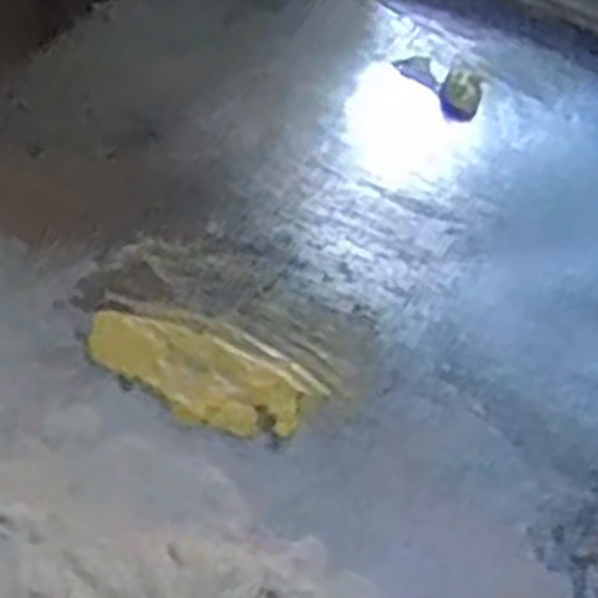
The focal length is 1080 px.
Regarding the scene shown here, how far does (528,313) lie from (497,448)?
13.3cm

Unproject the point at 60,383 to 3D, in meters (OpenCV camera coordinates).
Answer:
(-0.157, 0.056, 0.697)

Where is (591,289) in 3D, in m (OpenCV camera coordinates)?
(0.220, -0.005, 0.843)

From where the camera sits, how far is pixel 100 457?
66.0 cm

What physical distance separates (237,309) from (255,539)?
0.581ft

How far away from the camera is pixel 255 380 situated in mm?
716

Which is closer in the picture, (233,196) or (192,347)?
(192,347)

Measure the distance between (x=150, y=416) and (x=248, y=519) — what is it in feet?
0.315

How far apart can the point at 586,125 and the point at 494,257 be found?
23.5 cm

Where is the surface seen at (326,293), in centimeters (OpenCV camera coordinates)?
(1.8, -0.3, 77.9)

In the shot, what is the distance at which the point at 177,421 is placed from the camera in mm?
691

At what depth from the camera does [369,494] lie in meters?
0.677

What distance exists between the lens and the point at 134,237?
784 mm

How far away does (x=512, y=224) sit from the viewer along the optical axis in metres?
0.879

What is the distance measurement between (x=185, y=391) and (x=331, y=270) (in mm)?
158

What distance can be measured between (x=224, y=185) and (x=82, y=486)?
11.23 inches

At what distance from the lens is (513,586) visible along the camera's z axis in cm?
65.7

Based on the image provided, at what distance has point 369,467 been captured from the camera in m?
0.690

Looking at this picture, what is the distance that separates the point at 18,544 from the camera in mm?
607
